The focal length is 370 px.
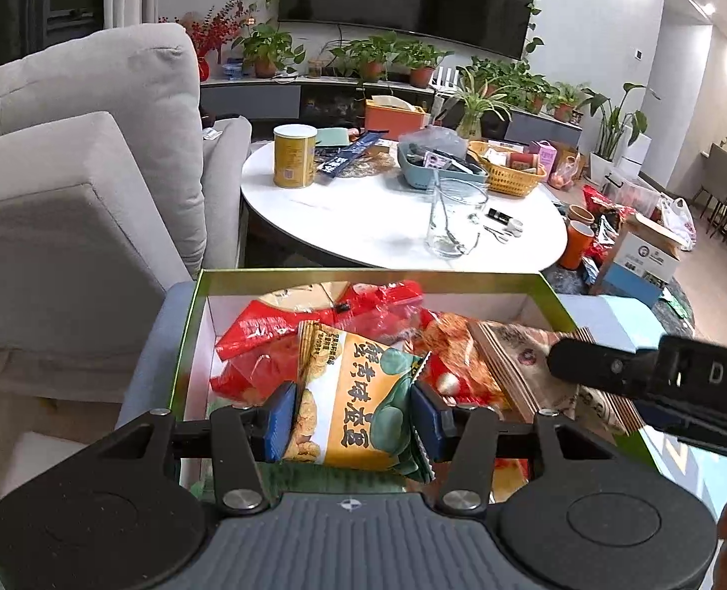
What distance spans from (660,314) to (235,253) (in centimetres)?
96.6

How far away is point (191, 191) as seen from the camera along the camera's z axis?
38.9 centimetres

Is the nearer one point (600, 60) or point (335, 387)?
point (335, 387)

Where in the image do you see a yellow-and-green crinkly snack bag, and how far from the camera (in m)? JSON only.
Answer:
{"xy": [355, 397], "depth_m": 0.134}

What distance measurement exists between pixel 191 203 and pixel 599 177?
110.03 inches

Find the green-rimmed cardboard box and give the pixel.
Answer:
(371, 277)

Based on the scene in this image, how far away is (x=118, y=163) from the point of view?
9.01 inches

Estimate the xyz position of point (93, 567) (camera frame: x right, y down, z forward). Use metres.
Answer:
(-0.040, 0.040, 0.033)

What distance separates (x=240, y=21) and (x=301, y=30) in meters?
0.362

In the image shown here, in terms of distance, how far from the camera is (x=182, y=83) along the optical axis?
0.283m

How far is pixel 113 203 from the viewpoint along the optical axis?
227 mm

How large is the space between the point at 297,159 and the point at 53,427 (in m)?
0.817

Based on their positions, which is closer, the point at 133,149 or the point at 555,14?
the point at 133,149

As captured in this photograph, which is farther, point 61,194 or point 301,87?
point 301,87

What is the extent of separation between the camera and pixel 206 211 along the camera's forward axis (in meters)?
0.549

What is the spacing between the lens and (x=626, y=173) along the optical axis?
229.8 cm

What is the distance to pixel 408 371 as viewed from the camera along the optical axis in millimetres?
144

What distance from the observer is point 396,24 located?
1791mm

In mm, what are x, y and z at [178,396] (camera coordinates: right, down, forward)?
(-96, 52, 173)
